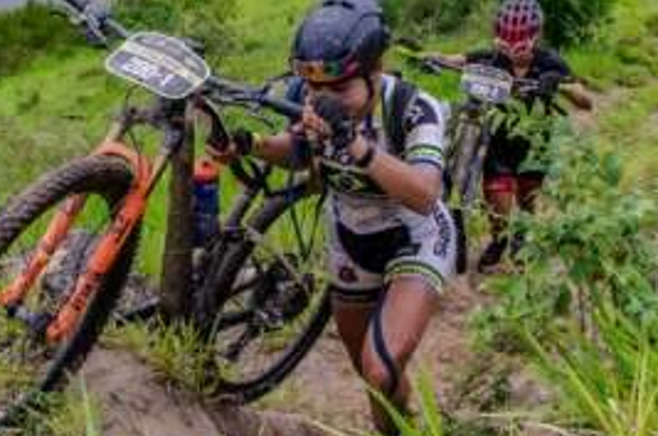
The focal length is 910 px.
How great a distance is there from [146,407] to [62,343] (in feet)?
1.46

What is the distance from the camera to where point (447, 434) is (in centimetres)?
351

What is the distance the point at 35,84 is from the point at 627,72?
81.1 ft

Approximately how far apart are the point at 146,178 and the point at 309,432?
1574mm

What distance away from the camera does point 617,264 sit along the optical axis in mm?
3382

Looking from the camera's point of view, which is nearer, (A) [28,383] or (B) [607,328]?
(B) [607,328]

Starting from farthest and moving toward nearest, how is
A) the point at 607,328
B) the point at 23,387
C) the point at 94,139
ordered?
the point at 94,139 → the point at 23,387 → the point at 607,328

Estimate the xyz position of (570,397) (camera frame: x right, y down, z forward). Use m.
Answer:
(0.68, 0.51, 2.87)

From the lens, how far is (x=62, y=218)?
11.7ft

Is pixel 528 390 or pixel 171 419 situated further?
pixel 528 390

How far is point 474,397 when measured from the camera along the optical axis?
4283mm

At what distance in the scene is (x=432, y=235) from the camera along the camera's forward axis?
14.8ft

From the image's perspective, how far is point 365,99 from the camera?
13.4 feet

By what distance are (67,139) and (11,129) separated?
28.6 feet

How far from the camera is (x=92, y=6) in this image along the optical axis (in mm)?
4285

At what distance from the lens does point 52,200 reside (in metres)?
3.30

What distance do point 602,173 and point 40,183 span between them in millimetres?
2071

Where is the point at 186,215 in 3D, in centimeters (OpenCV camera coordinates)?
(-65, -1, 411)

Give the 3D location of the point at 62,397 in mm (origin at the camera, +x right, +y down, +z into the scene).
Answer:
(-1081, 732, 3637)

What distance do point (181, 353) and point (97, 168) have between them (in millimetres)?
959

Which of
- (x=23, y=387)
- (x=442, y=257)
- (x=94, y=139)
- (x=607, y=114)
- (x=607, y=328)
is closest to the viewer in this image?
(x=607, y=328)

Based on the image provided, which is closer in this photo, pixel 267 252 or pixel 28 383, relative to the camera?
pixel 28 383

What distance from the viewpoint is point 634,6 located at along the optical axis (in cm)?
1655
